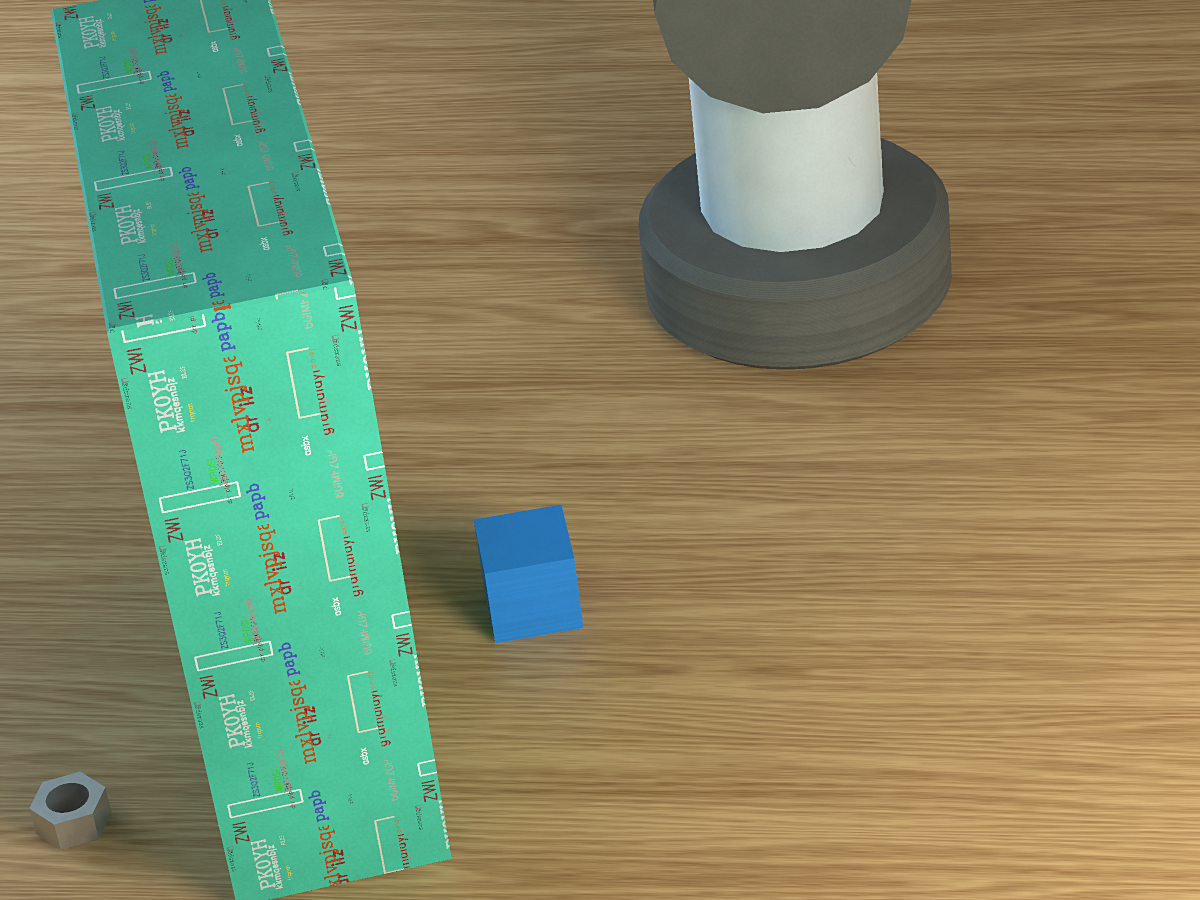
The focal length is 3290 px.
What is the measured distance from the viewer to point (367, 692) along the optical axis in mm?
876

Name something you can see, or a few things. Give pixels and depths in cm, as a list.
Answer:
- nut (66, 800): 94.7 cm

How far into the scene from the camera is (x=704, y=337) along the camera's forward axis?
1091 millimetres

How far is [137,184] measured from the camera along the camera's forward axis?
0.848 metres

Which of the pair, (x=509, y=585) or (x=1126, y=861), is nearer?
(x=1126, y=861)

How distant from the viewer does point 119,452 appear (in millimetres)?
1089

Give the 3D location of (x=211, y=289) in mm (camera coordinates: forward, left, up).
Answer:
(805, 95, 39)

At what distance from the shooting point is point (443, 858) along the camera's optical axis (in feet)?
3.005

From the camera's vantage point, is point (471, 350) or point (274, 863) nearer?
point (274, 863)

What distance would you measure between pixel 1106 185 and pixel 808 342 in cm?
15.0

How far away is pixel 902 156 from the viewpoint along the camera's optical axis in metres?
1.124

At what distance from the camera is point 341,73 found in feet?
4.193

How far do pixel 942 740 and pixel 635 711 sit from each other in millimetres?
90

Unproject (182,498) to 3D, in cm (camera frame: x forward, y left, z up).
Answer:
(82.7, 10.5, -1.2)

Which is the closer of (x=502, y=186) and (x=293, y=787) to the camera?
(x=293, y=787)

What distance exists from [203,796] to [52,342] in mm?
252

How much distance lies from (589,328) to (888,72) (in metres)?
0.191

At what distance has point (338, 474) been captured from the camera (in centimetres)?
83.3
